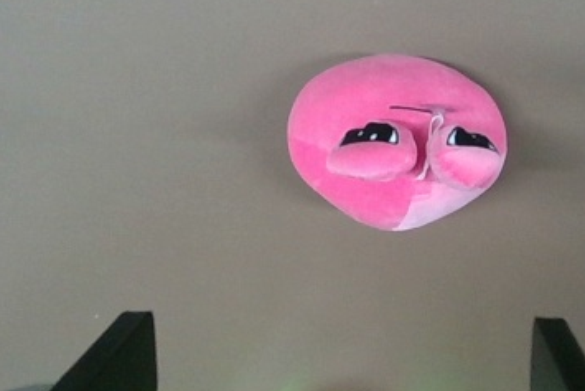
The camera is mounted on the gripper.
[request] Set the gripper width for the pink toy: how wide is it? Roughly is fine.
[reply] 18 centimeters
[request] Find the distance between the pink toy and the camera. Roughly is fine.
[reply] 44 centimeters
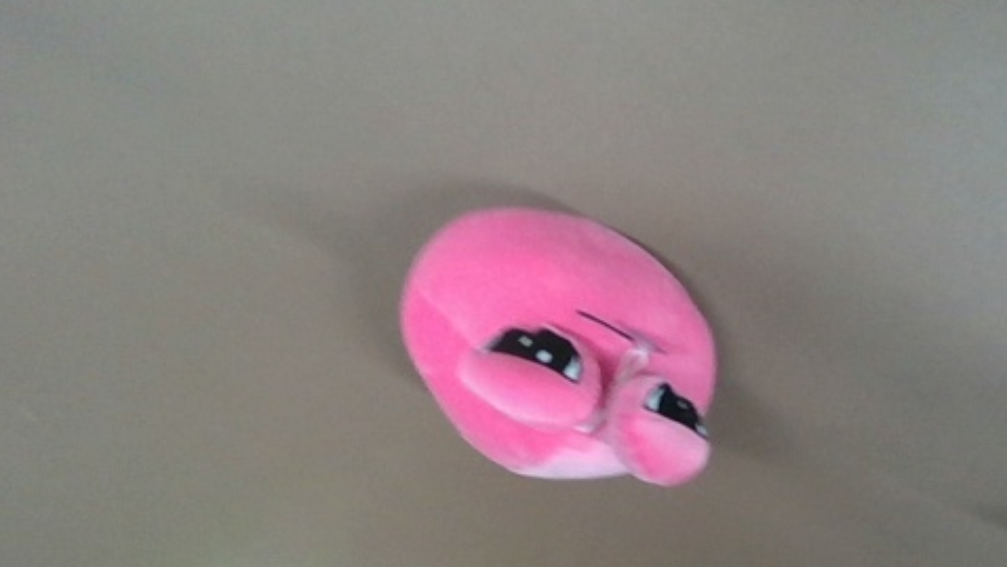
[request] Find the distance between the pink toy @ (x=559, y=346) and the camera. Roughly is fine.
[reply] 38 centimeters
